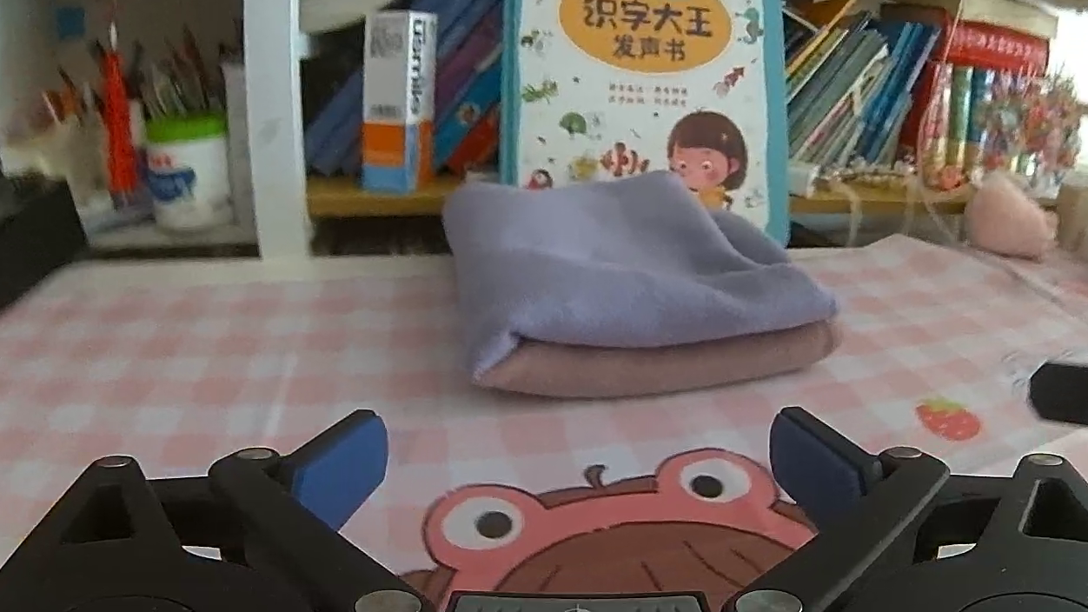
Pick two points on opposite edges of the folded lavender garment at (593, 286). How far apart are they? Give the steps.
True size ≈ 17.3 cm
Endpoints: (457, 295), (806, 274)
Size in the image = sqrt((806 - 457)^2 + (295 - 274)^2) = 350 px
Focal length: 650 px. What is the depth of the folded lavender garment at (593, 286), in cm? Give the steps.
Distance = focal length * true size / size in the image = 650 * 17.3 / 350 = 32.1 cm
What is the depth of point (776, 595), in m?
0.06
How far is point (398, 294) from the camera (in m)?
0.42
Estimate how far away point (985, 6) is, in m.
0.61
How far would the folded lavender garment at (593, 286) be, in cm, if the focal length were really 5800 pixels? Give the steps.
Distance = focal length * true size / size in the image = 5800 * 17.3 / 350 = 286.7 cm
